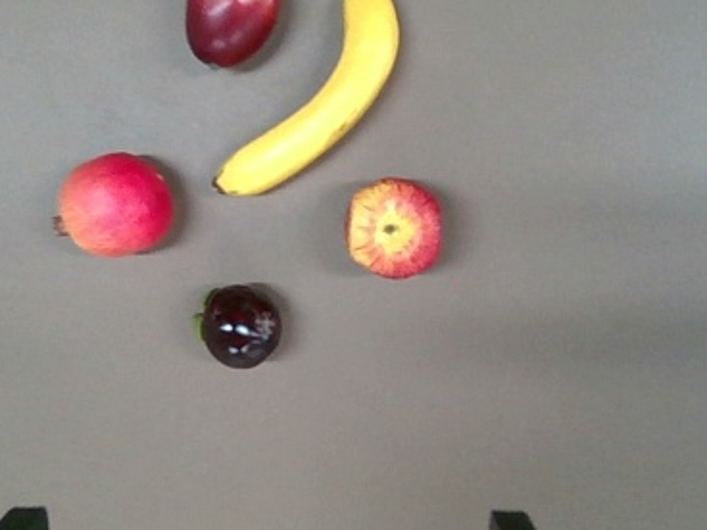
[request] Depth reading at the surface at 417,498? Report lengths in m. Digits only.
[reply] 0.590
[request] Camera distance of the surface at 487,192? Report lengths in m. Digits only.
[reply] 0.557
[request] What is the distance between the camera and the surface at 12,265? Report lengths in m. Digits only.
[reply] 0.581
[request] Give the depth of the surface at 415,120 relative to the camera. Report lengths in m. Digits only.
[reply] 0.553
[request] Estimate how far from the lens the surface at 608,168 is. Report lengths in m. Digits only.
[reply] 0.550
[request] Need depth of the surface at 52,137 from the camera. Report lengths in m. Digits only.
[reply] 0.566
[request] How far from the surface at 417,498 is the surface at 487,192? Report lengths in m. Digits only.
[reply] 0.244
